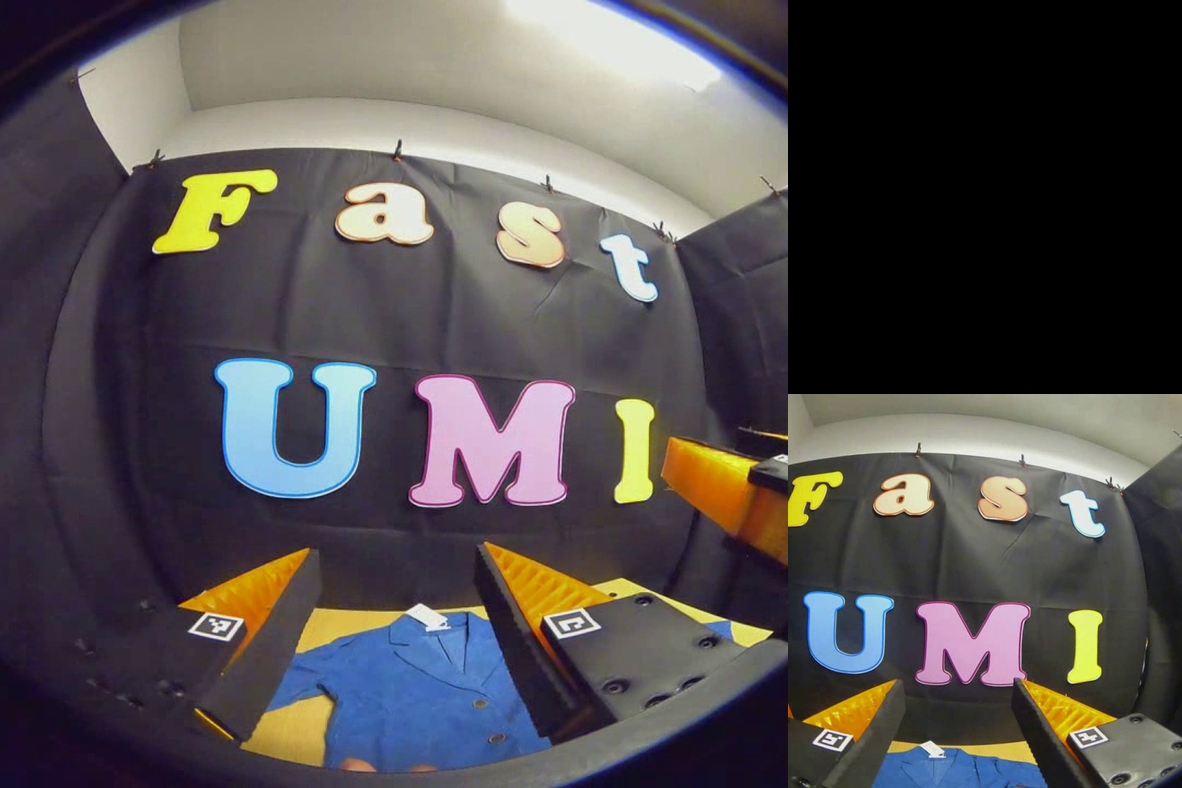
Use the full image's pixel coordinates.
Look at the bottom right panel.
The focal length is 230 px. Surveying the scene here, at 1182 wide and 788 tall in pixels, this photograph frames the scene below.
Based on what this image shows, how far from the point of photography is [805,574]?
0.619 metres

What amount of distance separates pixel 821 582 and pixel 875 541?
26.7 centimetres

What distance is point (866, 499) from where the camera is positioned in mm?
727

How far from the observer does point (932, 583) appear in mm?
797

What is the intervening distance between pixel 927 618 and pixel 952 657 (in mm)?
180

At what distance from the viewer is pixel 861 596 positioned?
70.9 cm

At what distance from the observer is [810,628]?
24.68 inches

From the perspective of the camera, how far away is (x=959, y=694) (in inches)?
28.47

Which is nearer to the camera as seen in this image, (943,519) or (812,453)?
(943,519)

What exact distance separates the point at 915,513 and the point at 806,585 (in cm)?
52.1

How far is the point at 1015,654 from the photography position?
78.7cm

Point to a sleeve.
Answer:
(1026,779)

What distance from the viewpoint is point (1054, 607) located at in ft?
2.831

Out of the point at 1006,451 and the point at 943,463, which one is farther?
the point at 1006,451

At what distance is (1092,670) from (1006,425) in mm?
2848

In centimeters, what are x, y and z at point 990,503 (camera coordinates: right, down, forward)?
(3.2, -43.8, 92.6)

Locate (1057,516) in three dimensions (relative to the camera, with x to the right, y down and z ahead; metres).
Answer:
(0.370, -0.406, 1.012)

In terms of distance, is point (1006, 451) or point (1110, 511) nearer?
point (1110, 511)
